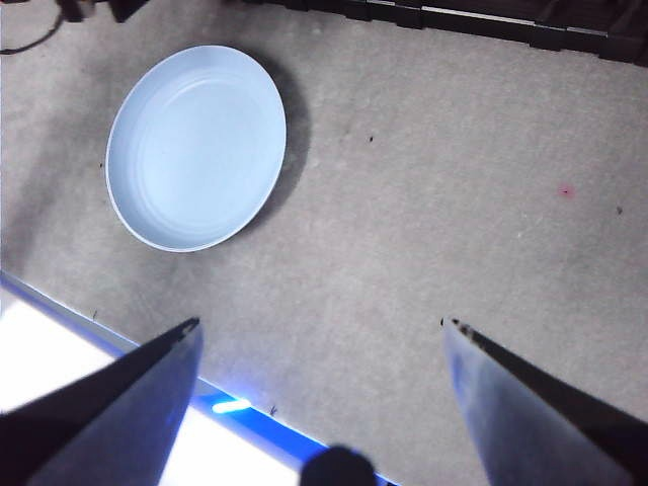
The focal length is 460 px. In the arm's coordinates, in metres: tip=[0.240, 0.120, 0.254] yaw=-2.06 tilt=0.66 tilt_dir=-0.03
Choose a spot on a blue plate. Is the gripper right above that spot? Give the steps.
Blue plate: pixel (196, 147)
Where the gripper would land: (430, 337)
Error right in the image ≈ -0.220 m
Error up in the image ≈ 0.183 m
Image right, in the arm's axes = (cos(yaw), sin(yaw)) = (cos(-2.06), sin(-2.06)) = (-0.470, -0.883)
Image up, in the arm's axes = (-sin(yaw), cos(yaw)) = (0.883, -0.470)
Move = error right * image right + error up * image up = -0.220 * (-0.470, -0.883) + 0.183 * (0.883, -0.470) = (0.265, 0.108) m
New position = tip + move = (0.240, 0.120) + (0.265, 0.108) = (0.505, 0.228) m
Length of the move = sqrt(0.265^2 + 0.108^2) = 0.286 m
Lined up (within 0.02 m)? 0.286 >= 0.02, so no
